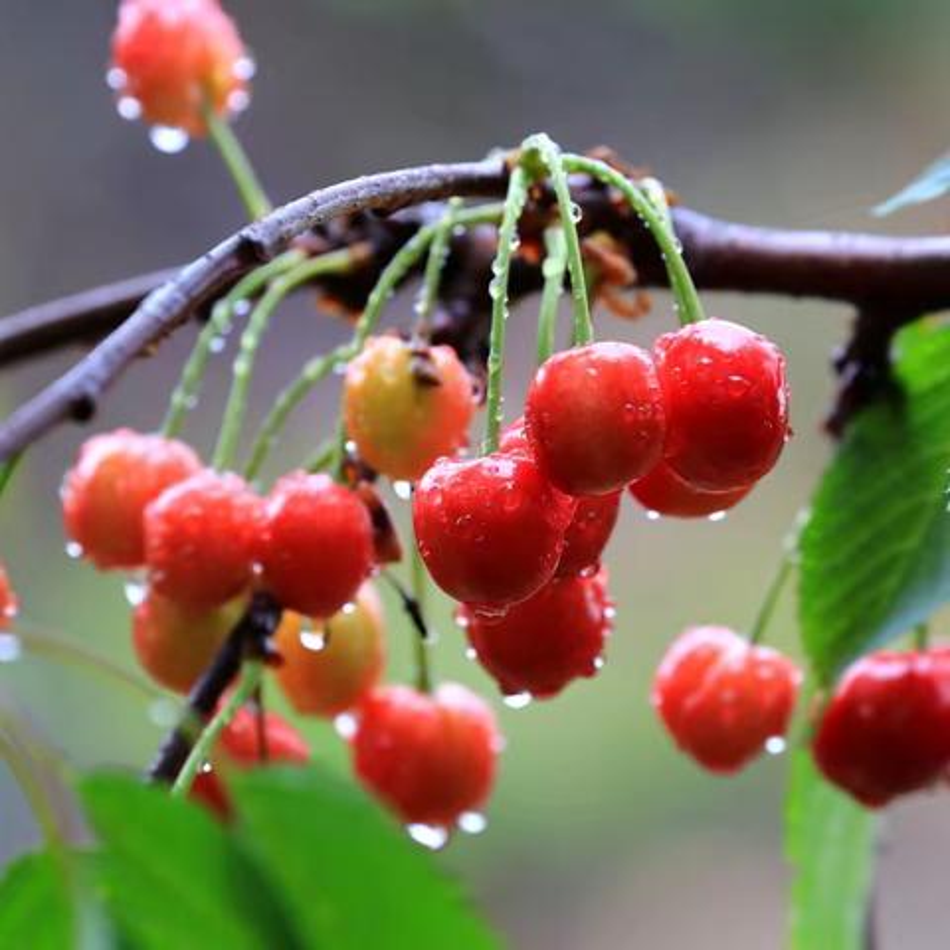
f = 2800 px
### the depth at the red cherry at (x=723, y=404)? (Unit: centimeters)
32.5 cm

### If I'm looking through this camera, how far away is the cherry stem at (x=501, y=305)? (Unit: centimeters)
32.9 cm

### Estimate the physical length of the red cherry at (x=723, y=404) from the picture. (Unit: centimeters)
2.0 cm

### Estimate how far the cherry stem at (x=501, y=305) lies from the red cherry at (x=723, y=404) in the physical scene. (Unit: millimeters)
29 mm

